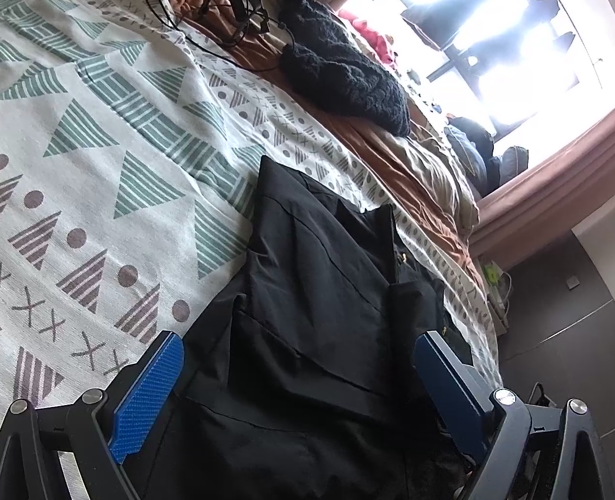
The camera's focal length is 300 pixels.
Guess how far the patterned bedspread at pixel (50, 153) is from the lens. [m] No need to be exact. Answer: 0.16 m
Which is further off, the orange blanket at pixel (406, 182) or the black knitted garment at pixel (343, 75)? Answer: the orange blanket
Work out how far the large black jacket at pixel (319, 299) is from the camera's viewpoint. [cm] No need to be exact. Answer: 28 cm
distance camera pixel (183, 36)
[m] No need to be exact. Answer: 0.38 m
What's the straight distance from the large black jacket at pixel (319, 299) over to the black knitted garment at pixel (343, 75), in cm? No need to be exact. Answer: 52 cm
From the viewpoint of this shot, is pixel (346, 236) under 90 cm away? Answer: yes
